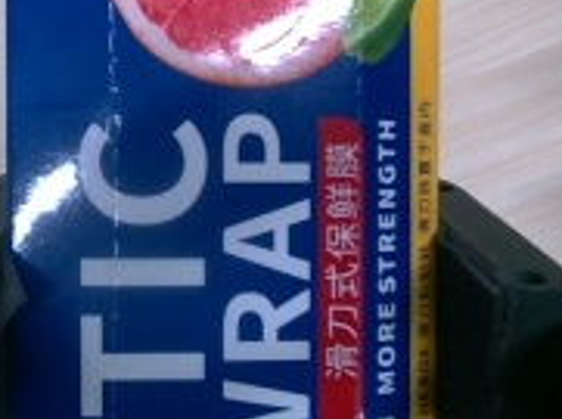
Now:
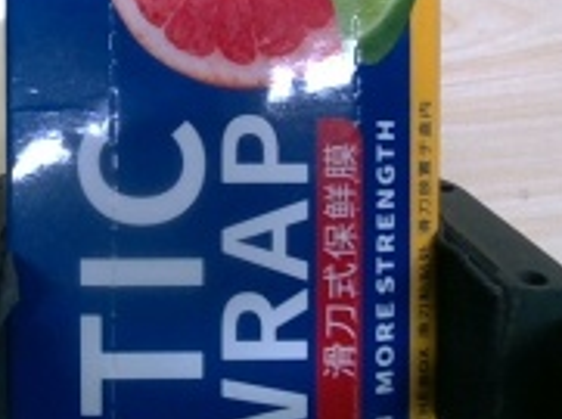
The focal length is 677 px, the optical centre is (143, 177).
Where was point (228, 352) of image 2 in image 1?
moved
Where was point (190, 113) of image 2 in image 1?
moved
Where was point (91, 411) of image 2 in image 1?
moved
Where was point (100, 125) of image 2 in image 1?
moved
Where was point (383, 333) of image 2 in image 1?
moved
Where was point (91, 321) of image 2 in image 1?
moved
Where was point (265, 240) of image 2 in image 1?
moved
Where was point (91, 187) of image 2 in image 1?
moved
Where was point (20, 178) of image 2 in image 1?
moved
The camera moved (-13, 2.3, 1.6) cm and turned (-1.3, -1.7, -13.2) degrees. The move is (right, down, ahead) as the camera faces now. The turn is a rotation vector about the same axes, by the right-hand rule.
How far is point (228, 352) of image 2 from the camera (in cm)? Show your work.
Same point in image 1: it moved, so can't triangulate
Estimated depth ≈ 8.5 cm
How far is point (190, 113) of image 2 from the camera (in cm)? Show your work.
Same point in image 1: it moved, so can't triangulate
Estimated depth ≈ 8.5 cm
